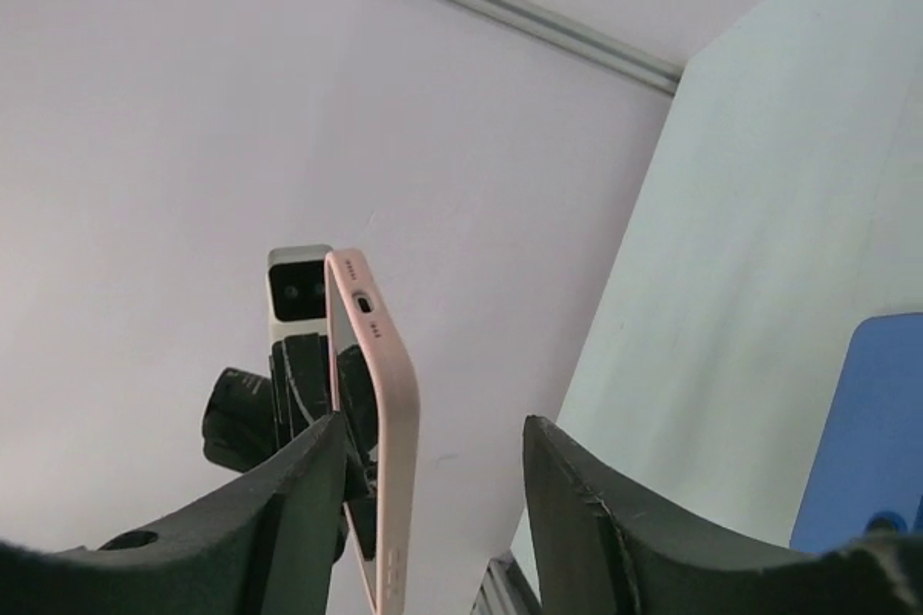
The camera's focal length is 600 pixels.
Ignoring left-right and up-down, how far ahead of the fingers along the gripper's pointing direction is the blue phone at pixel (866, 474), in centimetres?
6.7
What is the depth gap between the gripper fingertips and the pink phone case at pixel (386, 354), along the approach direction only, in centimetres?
2.6
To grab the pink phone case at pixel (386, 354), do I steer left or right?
left
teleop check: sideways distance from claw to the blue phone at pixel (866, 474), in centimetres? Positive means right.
+22.4
